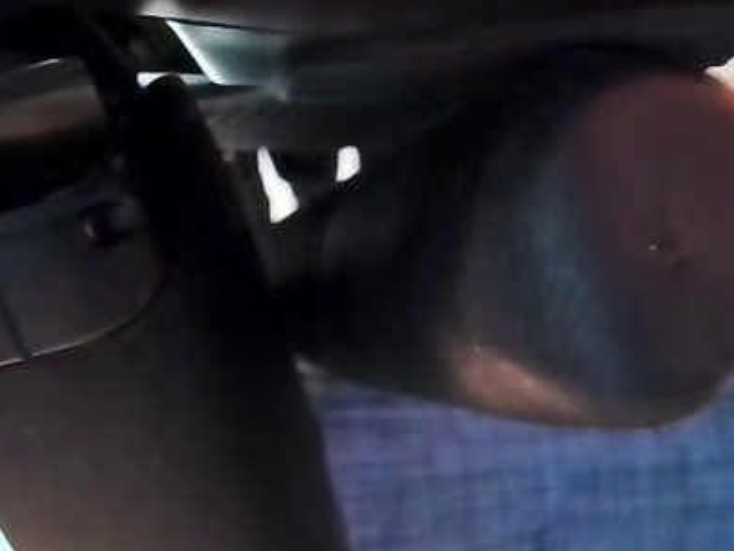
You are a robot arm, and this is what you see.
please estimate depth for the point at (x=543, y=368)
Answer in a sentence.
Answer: I'd estimate 1.9 inches.
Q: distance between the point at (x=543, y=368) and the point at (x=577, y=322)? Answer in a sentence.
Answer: My estimate is 0.2 inches.
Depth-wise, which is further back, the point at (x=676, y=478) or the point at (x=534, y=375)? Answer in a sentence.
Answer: The point at (x=676, y=478), it's more distant.
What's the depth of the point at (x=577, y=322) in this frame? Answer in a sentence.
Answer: It's roughly 1.8 inches from the lens.
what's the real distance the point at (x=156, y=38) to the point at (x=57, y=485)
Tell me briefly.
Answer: approx 1.9 inches
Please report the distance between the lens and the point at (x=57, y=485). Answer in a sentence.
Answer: That's 2.4 inches.
